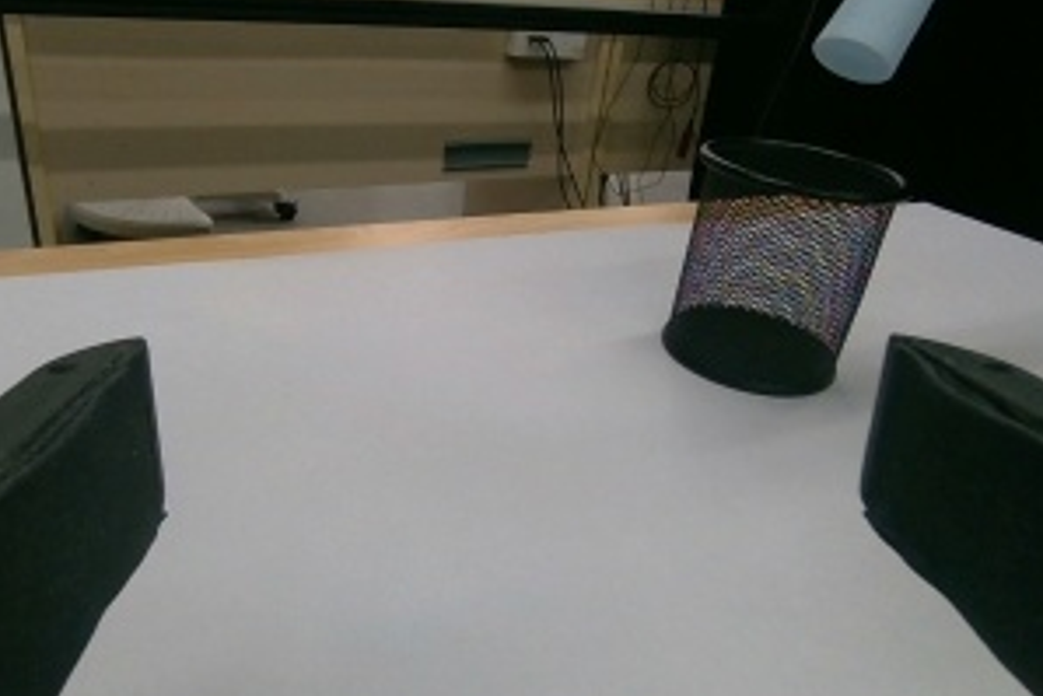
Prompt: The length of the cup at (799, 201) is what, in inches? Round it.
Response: Roughly 5 inches

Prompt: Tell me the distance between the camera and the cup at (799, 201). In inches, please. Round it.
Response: Roughly 12 inches

